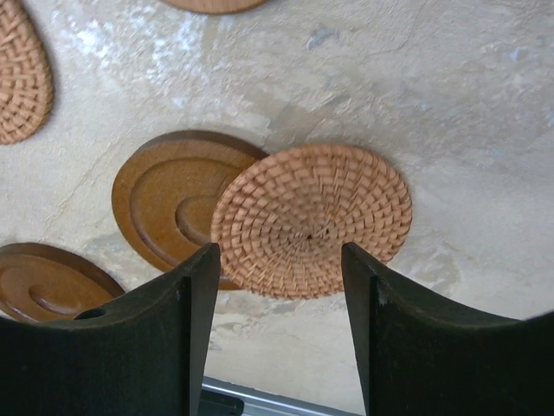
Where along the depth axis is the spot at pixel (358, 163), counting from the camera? Around 15.5 centimetres
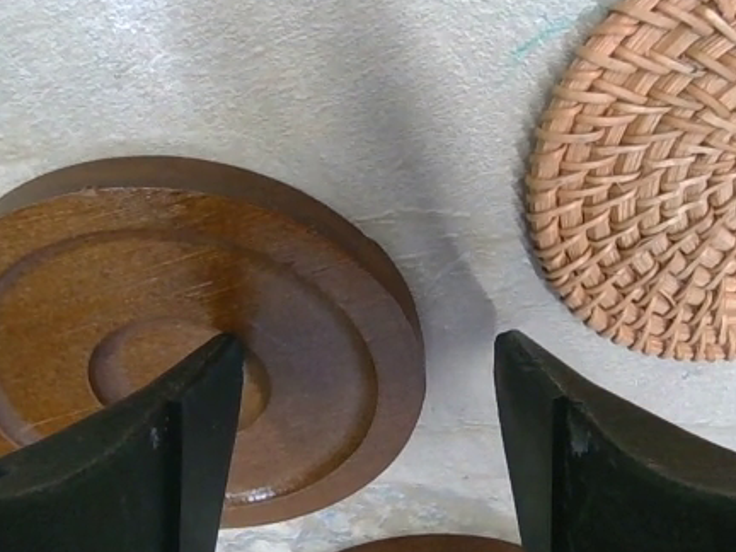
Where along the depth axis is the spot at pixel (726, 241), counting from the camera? Around 13.5 centimetres
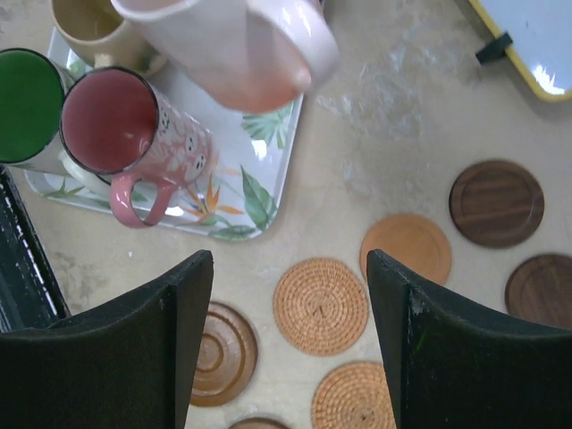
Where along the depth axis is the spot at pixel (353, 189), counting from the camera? Around 37.2 centimetres
